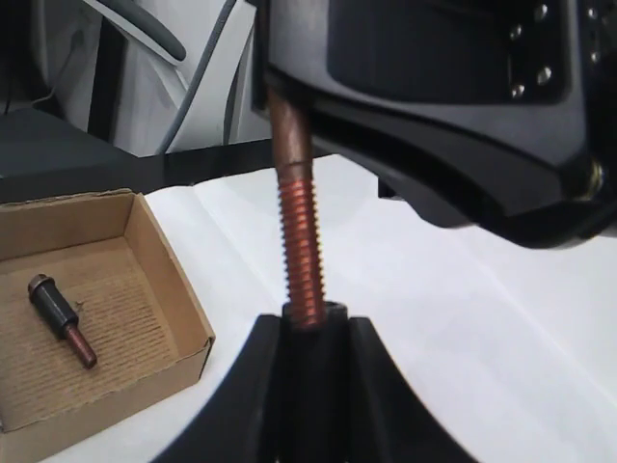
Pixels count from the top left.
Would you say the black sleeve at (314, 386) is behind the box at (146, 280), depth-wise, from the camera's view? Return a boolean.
False
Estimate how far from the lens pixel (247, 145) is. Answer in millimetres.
~666 mm.
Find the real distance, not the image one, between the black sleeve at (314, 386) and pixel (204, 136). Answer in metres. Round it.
~0.56 m.
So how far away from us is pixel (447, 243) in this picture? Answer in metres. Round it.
~0.64 m.
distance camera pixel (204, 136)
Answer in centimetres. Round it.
~62 cm.
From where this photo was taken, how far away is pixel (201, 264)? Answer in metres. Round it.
~0.45 m.
